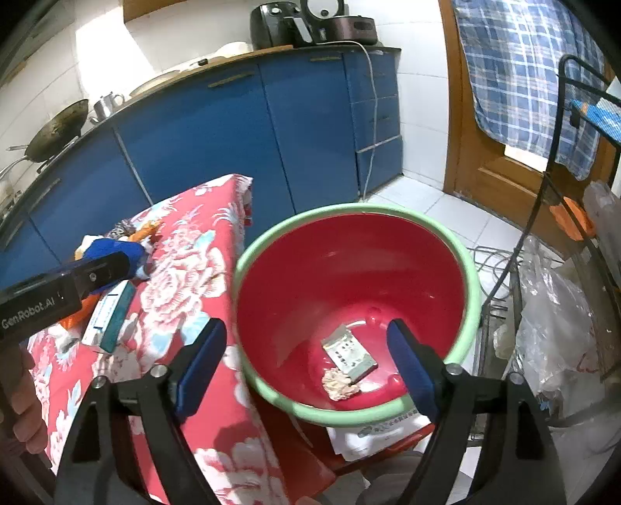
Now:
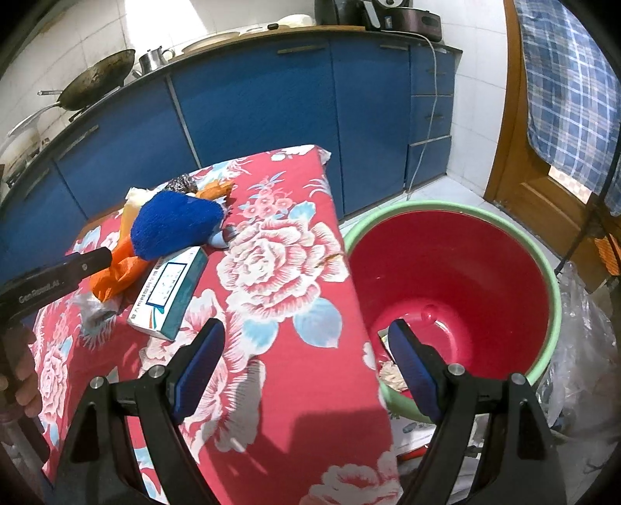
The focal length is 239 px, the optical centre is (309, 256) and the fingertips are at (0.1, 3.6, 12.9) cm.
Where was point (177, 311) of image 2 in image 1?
[112, 331]
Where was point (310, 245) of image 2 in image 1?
[203, 269]
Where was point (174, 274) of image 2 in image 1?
[111, 303]
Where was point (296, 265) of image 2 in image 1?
[189, 286]
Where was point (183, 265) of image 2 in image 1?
[116, 295]
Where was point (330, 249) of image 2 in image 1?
[216, 269]
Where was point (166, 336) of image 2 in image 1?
[105, 351]
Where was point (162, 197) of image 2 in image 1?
[97, 244]
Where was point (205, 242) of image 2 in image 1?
[134, 275]
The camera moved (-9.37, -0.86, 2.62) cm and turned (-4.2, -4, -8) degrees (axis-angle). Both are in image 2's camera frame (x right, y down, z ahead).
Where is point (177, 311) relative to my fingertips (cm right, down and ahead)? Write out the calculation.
Match in image 1: (112, 331)
Lens distortion: too large to triangulate
Estimated depth ≈ 17.1 cm
Right of the camera ≈ -10.8 cm
Down from the camera ≈ 4.5 cm
Offset = (right, down, depth) - fingertips = (-10.8, 4.5, 17.1) - (0.1, 3.6, 12.9) = (-10.9, 0.9, 4.2) cm
Would the fingertips close on that exact spot? no
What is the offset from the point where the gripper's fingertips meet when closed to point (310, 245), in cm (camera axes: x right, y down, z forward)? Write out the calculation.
Match in image 1: (203, 269)
Lens distortion: too large to triangulate
Estimated depth ≈ 21.1 cm
Right of the camera = (x - centre x) × depth / focal length = (310 - 309) × 21.1 / 239 = 0.1 cm
Down from the camera = (y - centre y) × depth / focal length = (245 - 256) × 21.1 / 239 = -1.0 cm
Offset = (right, down, depth) - fingertips = (0.1, -1.0, 21.1) - (0.1, 3.6, 12.9) = (0.0, -4.6, 8.2) cm
Would the fingertips close on that exact spot? no
